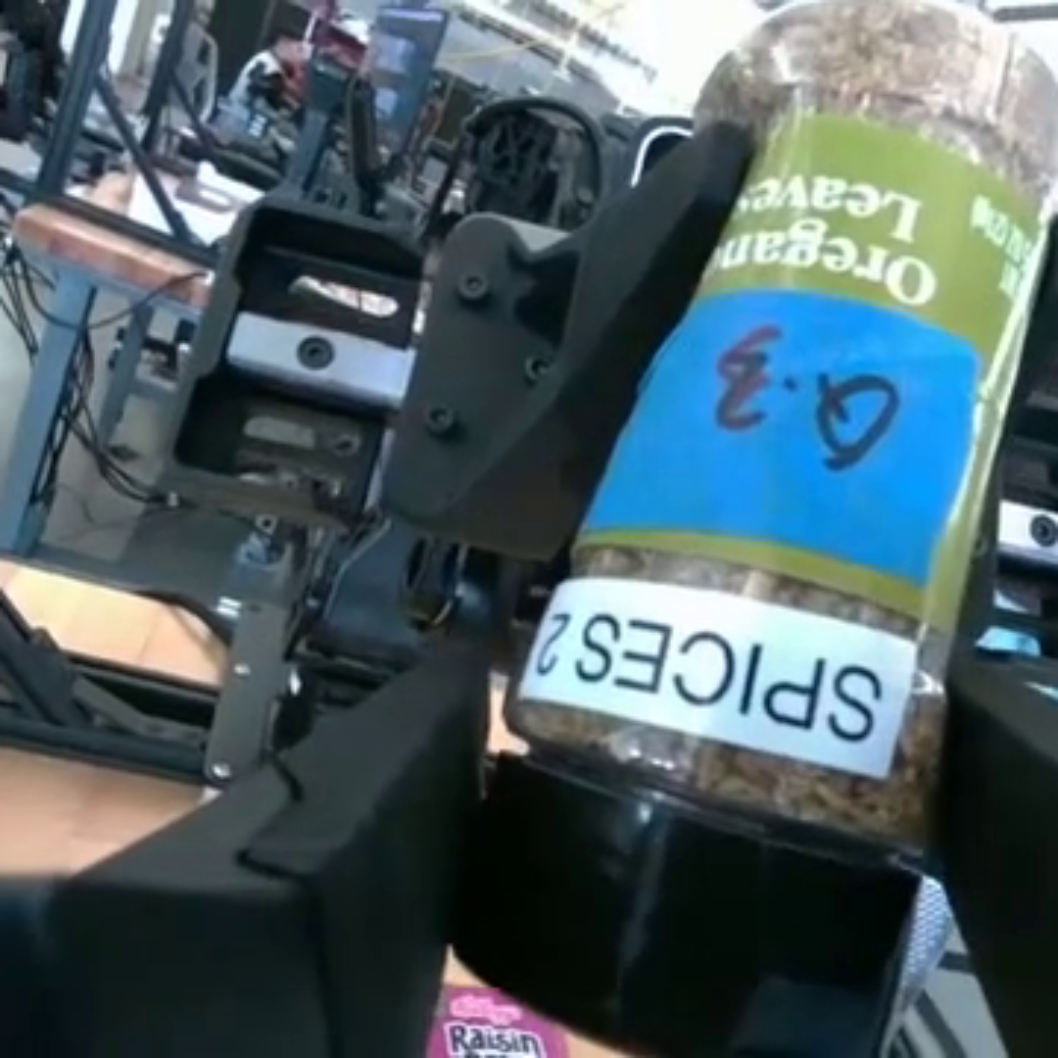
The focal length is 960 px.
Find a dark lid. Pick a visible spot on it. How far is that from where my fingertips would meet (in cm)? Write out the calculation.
Where the fingertips would meet: at (705, 685), depth ~ 10.9 cm
Dark lid: at (697, 938), depth ~ 7.9 cm
Forward = object depth - fingertip depth = 7.9 - 10.9 = -3.0 cm
Right of the fingertips ~ -0.3 cm
Down from the fingertips ~ 1.6 cm
Straight-line distance = sqrt(forward**2 + right**2 + down**2) = sqrt((-3.0)**2 + (-0.3)**2 + 1.6**2) = 3.4 cm
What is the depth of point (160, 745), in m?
0.538
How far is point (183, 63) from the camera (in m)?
2.416
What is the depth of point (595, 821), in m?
0.081
